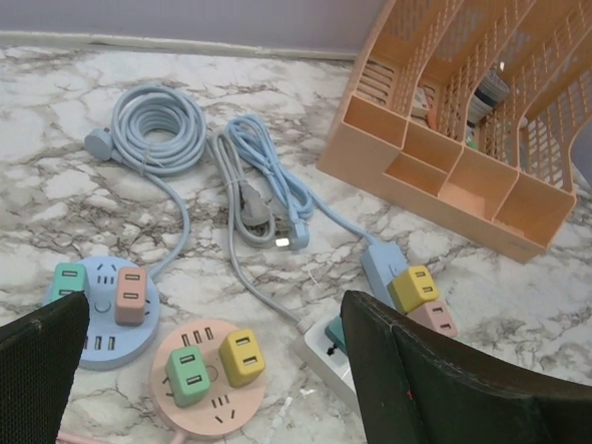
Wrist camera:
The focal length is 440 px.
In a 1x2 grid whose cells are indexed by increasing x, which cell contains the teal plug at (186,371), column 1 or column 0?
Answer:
Column 0.
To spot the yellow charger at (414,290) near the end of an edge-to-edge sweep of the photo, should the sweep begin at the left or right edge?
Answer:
Left.
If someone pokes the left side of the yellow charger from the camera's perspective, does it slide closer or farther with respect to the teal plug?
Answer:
Farther.
